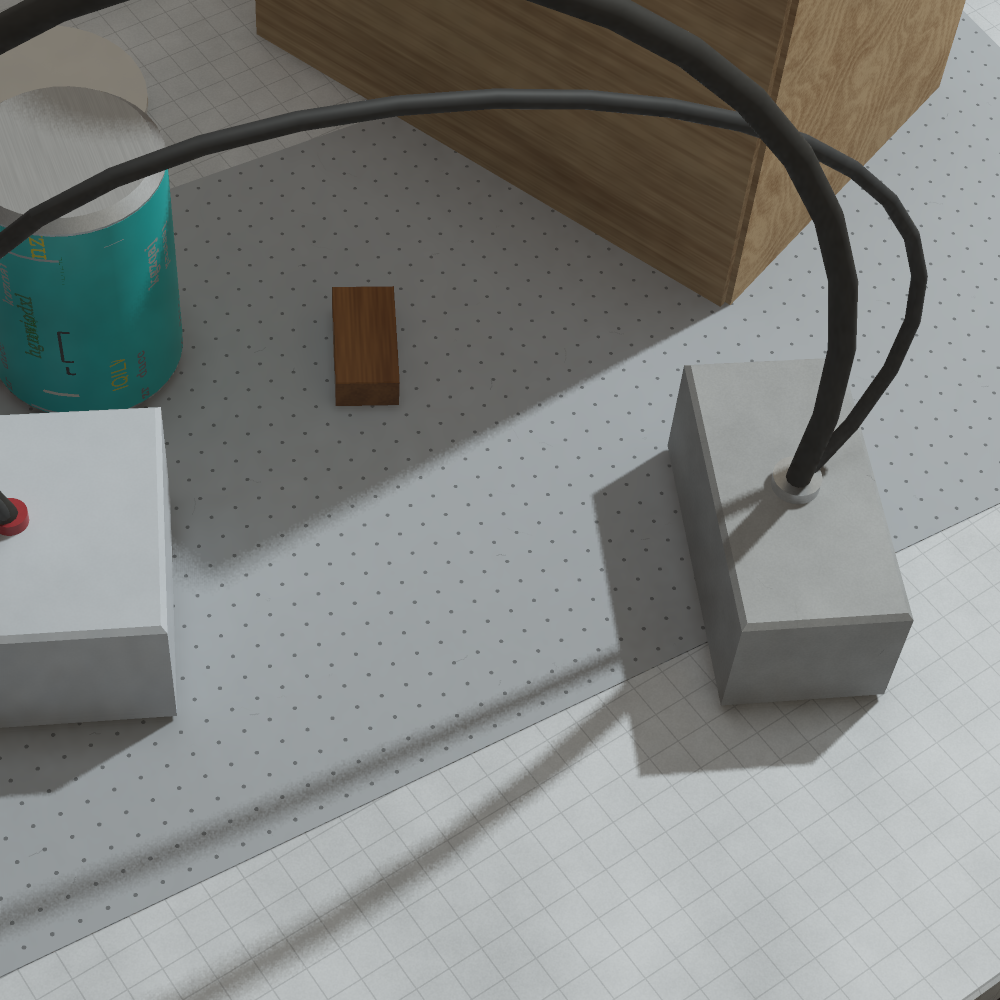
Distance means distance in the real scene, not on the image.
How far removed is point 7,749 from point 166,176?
21.0 centimetres

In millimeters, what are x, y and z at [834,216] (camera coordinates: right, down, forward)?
(95, -81, 604)

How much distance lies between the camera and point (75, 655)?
2.306 feet

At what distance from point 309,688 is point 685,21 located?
28.0cm

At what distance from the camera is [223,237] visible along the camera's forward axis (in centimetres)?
87.9

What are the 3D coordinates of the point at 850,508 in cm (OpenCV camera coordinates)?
(12.4, 0.3, 75.0)

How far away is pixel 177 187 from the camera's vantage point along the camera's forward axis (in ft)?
2.94

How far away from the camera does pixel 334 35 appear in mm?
919

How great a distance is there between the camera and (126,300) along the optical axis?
77.0cm

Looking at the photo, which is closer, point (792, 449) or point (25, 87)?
point (792, 449)

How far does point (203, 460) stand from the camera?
81.0cm

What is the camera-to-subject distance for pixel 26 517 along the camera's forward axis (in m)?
0.71

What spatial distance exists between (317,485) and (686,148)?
194mm

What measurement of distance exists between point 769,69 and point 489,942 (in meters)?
0.33

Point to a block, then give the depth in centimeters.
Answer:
(365,346), 83.0 centimeters

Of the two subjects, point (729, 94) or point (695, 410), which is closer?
point (729, 94)

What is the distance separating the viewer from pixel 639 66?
0.81 meters

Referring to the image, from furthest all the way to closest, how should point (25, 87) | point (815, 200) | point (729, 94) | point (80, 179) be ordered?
point (25, 87) → point (80, 179) → point (815, 200) → point (729, 94)
